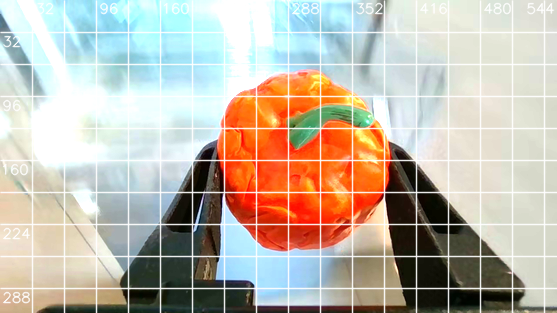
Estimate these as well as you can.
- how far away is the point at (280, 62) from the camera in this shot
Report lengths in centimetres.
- The distance between the lens and the point at (280, 62) is 56.8 centimetres.
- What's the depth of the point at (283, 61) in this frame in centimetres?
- From the viewpoint of this photo, the point at (283, 61) is 57.0 centimetres away.
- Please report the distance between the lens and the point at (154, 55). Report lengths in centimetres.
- The range from the camera to the point at (154, 55) is 50.0 centimetres.
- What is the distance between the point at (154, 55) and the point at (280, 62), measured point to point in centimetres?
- Measured point to point, the point at (154, 55) and the point at (280, 62) are 23.7 centimetres apart.
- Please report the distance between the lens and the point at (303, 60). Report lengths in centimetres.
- The camera is separated from the point at (303, 60) by 57.4 centimetres.
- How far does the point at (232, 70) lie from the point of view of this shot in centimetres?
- From the lens, the point at (232, 70) is about 53.9 centimetres away.
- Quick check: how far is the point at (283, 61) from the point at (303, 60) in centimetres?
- As the crow flies, the point at (283, 61) to the point at (303, 60) is 4.1 centimetres.
